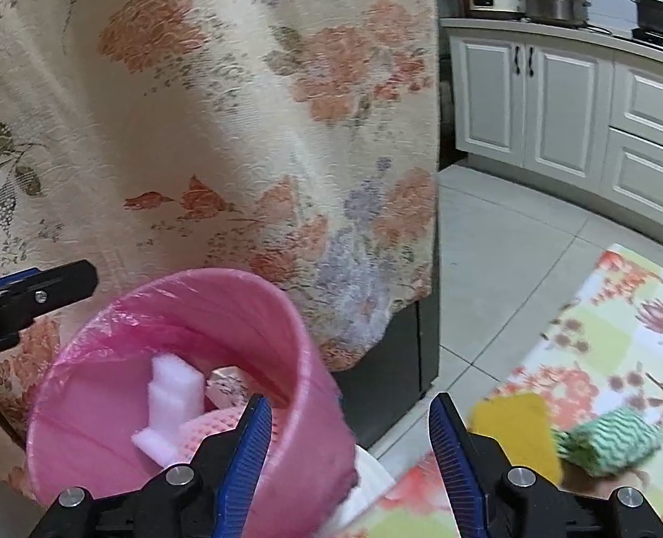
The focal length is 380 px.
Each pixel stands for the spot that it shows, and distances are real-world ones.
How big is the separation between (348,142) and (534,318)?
2.972ft

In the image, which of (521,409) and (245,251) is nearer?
(521,409)

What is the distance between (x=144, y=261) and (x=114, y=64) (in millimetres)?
180

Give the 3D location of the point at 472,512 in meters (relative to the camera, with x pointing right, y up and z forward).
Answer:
(0.030, -0.052, 0.065)

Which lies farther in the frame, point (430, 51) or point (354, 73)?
point (430, 51)

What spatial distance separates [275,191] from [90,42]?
8.43 inches

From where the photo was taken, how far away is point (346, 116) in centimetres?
39.2

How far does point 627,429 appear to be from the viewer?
0.541ft

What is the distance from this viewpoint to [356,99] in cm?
39.2

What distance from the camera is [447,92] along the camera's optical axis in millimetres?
1776

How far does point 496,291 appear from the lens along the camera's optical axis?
115.1cm

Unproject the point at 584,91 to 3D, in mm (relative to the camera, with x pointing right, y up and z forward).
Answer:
(963, 729, 1121)

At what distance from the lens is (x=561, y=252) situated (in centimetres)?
122.7

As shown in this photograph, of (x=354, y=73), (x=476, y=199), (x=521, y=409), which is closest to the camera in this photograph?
(x=521, y=409)

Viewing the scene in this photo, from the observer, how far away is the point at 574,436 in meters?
0.18

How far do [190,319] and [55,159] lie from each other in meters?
0.19

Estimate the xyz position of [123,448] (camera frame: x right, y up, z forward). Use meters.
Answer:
(-0.207, -0.169, 0.300)

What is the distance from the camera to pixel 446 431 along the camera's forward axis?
0.10 meters

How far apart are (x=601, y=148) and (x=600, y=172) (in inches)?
4.08

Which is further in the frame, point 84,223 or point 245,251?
point 245,251

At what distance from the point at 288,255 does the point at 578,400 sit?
284mm

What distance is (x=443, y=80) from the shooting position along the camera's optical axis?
178.6 cm

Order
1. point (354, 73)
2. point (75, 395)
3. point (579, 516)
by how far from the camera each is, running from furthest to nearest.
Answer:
point (354, 73)
point (75, 395)
point (579, 516)
